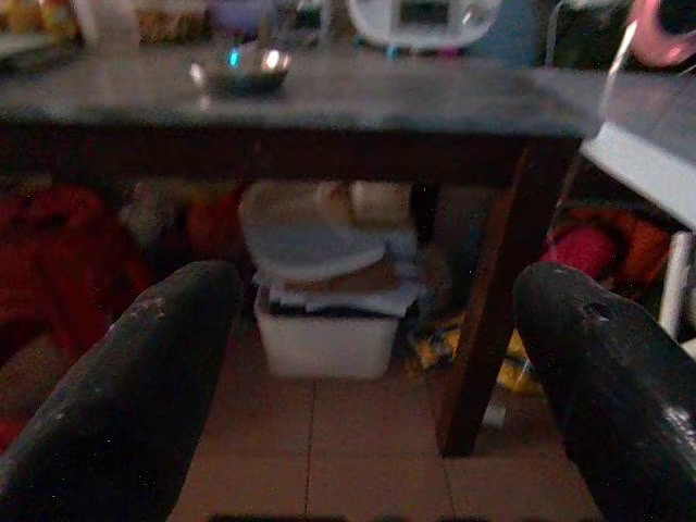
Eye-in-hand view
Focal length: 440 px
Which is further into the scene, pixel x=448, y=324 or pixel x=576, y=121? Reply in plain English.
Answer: Between pixel x=448, y=324 and pixel x=576, y=121, the greater distance from the camera belongs to pixel x=448, y=324.
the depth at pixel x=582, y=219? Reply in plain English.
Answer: Relative to the camera, pixel x=582, y=219 sits at a depth of 102.6cm.
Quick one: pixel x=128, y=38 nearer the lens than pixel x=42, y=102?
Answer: no
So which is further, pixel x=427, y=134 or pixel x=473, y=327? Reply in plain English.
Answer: Ranking pixel x=427, y=134 and pixel x=473, y=327 by depth, the farther comes out as pixel x=473, y=327.
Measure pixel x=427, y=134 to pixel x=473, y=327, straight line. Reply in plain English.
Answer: The Euclidean distance from pixel x=427, y=134 to pixel x=473, y=327 measures 32.3cm.
